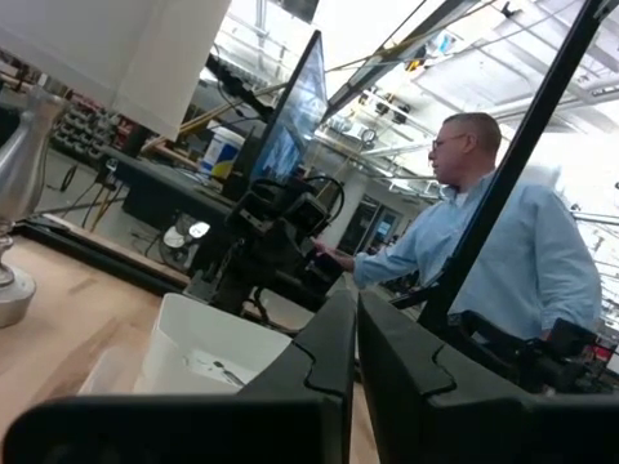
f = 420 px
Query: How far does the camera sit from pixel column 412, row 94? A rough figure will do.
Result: Roughly 500 centimetres.
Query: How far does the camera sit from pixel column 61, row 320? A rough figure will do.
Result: Roughly 41 centimetres.
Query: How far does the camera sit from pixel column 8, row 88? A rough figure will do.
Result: Roughly 356 centimetres.
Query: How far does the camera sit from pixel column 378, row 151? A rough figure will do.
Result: Roughly 516 centimetres.
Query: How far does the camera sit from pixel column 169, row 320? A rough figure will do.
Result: Roughly 50 centimetres.
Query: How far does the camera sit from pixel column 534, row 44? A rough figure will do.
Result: Roughly 336 centimetres.
